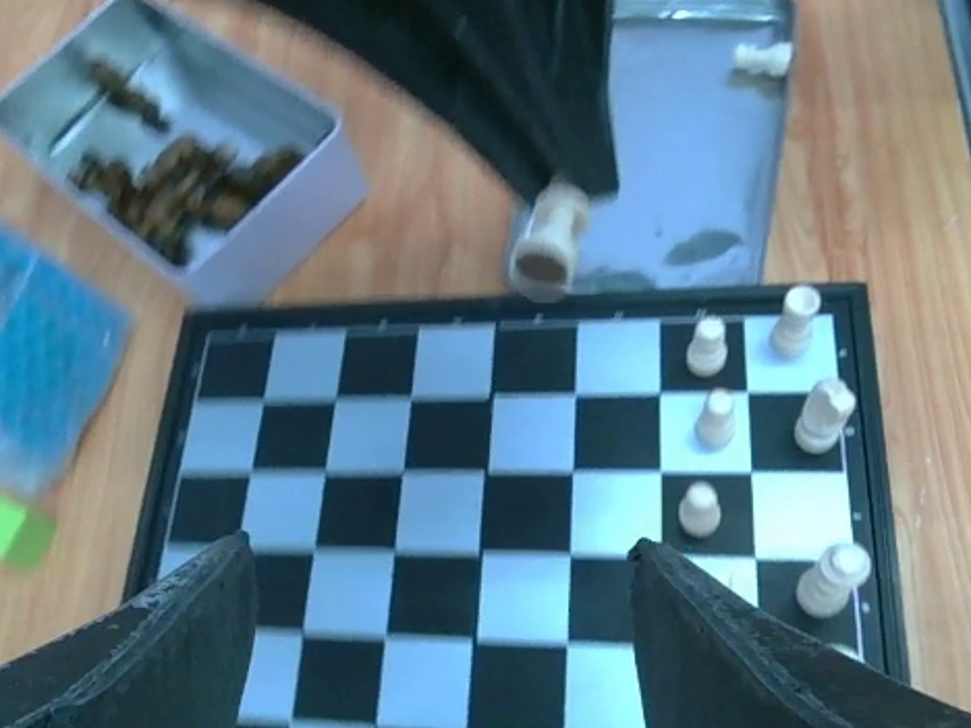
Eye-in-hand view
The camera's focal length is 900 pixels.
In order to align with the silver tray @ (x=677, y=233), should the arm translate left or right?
With respect to the fingers, the silver tray @ (x=677, y=233) is located on the right.
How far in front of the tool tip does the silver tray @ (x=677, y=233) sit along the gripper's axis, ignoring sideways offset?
Moving straight along its axis, the tool tip reaches the level of the silver tray @ (x=677, y=233) after 27.3 cm.
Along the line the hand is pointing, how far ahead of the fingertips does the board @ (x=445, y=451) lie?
Along the tool axis, the board @ (x=445, y=451) sits beyond the tool tip by 16.5 cm.
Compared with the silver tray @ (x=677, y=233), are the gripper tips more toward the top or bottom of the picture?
The gripper tips are nearer the bottom of the picture than the silver tray @ (x=677, y=233).
